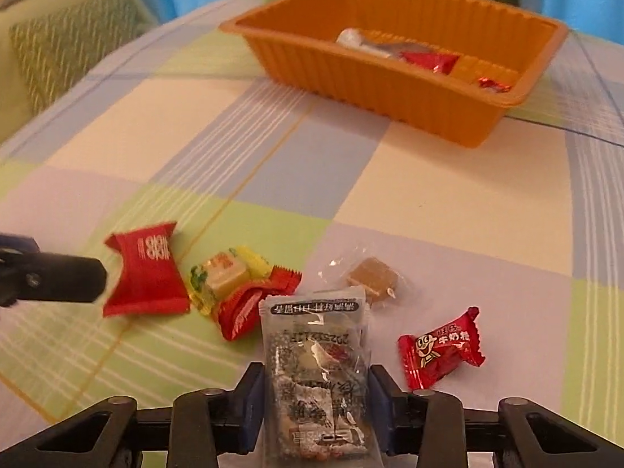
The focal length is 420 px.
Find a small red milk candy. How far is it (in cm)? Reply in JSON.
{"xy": [441, 347], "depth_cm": 17.3}
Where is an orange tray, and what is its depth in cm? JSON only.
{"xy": [431, 108], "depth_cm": 27.9}
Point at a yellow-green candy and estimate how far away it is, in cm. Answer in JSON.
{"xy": [226, 278], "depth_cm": 21.0}
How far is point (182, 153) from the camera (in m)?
0.314
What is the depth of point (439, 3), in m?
0.370
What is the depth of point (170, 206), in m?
0.273
